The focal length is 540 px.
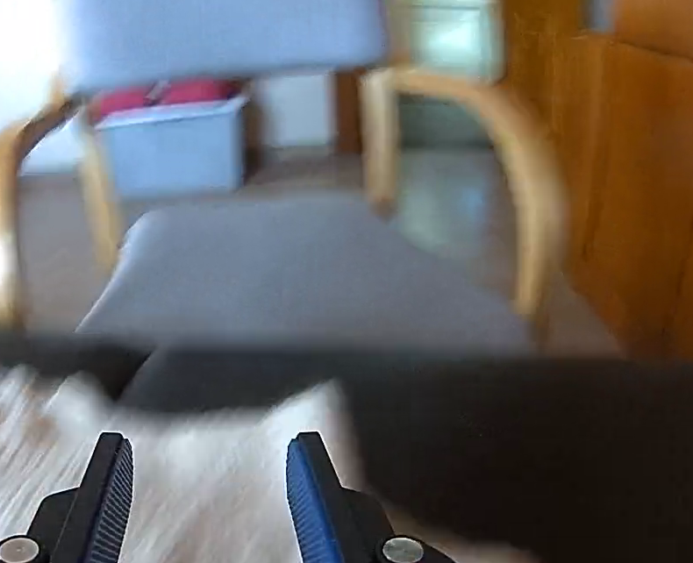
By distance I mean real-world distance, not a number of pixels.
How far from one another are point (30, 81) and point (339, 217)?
220.8 centimetres

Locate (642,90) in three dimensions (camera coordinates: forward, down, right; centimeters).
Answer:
(97.7, -39.6, 65.1)

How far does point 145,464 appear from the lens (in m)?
0.19

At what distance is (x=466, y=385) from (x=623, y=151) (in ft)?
3.51

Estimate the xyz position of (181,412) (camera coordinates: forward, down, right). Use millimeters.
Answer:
(263, 68, -84)

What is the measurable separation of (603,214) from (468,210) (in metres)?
0.67

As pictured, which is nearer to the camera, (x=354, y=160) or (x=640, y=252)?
(x=640, y=252)

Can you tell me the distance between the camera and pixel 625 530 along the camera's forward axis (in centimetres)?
19.9

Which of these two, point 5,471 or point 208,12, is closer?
point 5,471

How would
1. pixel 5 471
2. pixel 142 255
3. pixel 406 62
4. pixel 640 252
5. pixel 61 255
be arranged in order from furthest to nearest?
pixel 61 255, pixel 640 252, pixel 406 62, pixel 142 255, pixel 5 471

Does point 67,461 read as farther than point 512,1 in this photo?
No

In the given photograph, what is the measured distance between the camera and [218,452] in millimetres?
202

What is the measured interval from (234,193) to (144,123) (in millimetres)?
439

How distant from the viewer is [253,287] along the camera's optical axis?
20.50 inches

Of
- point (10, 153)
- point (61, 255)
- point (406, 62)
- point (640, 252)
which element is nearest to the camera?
point (10, 153)

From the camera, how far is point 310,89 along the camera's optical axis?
2.32 meters

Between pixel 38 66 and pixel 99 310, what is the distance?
2.22 metres

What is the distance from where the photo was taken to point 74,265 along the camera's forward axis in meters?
1.52

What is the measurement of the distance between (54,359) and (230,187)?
6.069ft

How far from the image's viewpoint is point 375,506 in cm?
9.1

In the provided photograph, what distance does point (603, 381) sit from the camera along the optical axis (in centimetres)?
28.7

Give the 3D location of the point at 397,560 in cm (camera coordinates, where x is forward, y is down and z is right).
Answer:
(7.5, 4.2, 1.0)

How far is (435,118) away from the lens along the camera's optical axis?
288.7cm
